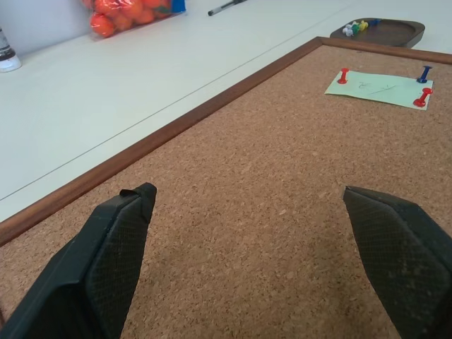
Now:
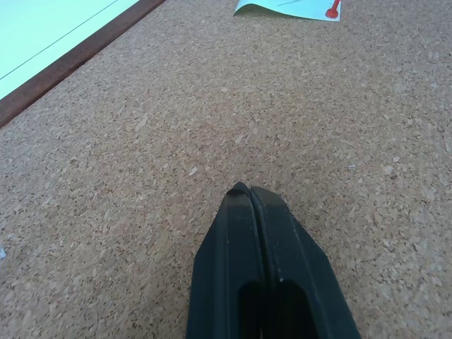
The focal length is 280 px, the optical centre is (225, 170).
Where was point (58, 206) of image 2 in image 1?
[181, 216]
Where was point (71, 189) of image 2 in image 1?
[191, 207]
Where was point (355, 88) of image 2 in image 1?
[432, 171]
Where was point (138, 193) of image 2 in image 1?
[238, 220]
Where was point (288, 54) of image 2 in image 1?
[373, 132]
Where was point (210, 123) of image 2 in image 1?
[300, 178]
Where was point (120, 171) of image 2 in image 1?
[227, 201]
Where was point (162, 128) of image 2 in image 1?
[262, 175]
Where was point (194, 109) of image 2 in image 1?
[288, 165]
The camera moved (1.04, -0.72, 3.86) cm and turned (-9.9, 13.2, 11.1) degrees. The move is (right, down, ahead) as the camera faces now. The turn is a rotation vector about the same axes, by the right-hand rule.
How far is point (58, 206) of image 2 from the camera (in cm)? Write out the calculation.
Same point in image 1: (181, 216)
Lens distortion: small
Corrected for the turn = (181, 216) rotated by (9.9, -13.2, -11.1) degrees = (118, 183)
Shift in x = 118 − 58 = 60 px
Pixels from centre = 118 − 225 = -107 px
Depth = (focal length × move right − pixels from centre × move ahead) / shift = (280 × 1.04 − (-107) × 3.86) / 60 = (291.2 − (-413.02)) / 60 = 704.22 / 60 = 11.7 cm
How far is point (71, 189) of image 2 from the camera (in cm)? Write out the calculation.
Same point in image 1: (191, 207)
Lens distortion: small
Corrected for the turn = (191, 207) rotated by (9.9, -13.2, -11.1) degrees = (127, 172)
Shift in x = 127 − 71 = 56 px
Pixels from centre = 127 − 225 = -98 px
Depth = (focal length × move right − pixels from centre × move ahead) / shift = (280 × 1.04 − (-98) × 3.86) / 56 = (291.2 − (-378.28)) / 56 = 669.48 / 56 = 12.0 cm
